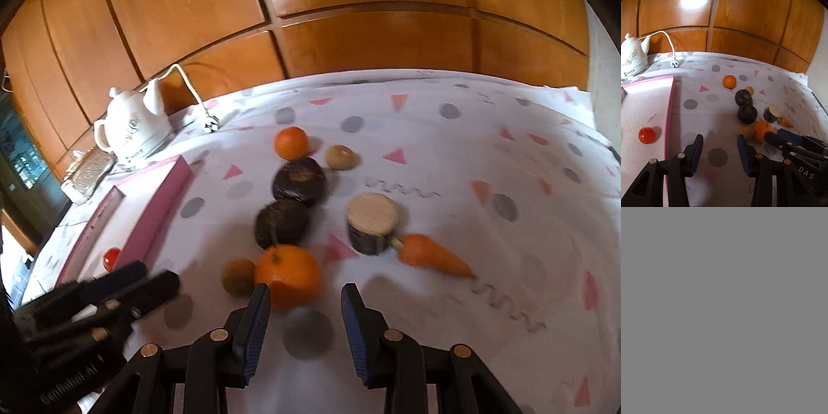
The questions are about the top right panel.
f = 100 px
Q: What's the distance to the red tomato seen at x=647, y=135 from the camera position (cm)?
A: That's 10.8 centimeters.
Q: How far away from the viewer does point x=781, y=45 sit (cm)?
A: Looks like 42.8 centimeters.
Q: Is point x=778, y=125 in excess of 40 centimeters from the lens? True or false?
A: false
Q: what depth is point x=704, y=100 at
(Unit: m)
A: It's about 0.217 meters away.
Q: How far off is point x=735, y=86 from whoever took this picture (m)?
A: Roughly 0.292 meters from the viewpoint.
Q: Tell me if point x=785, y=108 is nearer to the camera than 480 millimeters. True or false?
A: true
